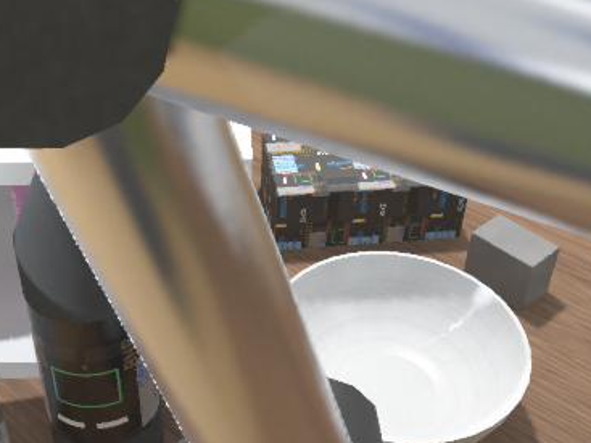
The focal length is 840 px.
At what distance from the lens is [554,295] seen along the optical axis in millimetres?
724

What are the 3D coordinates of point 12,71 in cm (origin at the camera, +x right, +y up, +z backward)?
(-7.5, 4.0, -21.7)

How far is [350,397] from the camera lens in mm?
437

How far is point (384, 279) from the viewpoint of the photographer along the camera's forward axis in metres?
0.671

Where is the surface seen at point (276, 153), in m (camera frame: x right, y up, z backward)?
(-0.018, 0.061, -0.764)

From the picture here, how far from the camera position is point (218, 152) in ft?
0.908

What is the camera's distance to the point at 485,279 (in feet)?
2.364

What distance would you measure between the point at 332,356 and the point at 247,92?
0.447 metres

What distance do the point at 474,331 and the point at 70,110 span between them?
1.558 ft

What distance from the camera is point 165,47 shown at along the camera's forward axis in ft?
0.707

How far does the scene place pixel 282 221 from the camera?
73.3 cm

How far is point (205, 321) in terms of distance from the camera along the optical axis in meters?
0.299
